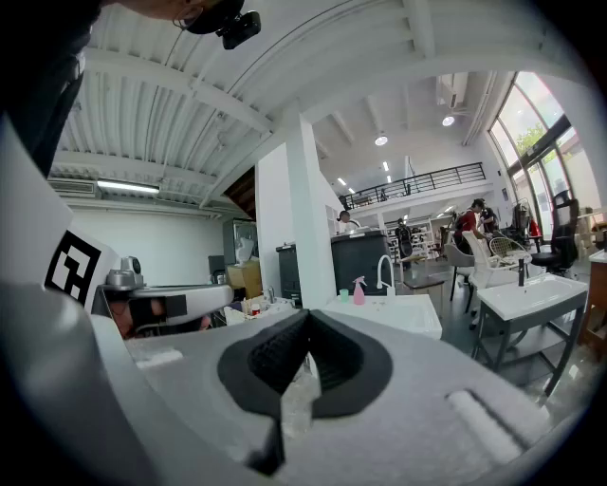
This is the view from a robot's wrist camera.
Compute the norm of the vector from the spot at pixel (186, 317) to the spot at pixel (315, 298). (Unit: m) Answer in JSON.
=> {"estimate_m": 1.09}
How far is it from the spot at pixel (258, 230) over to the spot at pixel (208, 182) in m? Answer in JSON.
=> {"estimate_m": 1.71}
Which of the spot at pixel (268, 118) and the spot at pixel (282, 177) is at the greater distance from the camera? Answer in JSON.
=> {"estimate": "spot at pixel (282, 177)"}
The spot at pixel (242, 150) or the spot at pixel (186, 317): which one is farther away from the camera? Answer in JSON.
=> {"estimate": "spot at pixel (242, 150)"}
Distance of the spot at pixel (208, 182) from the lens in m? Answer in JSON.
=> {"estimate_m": 2.40}
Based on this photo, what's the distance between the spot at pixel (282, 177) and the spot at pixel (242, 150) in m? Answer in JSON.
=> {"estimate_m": 0.76}
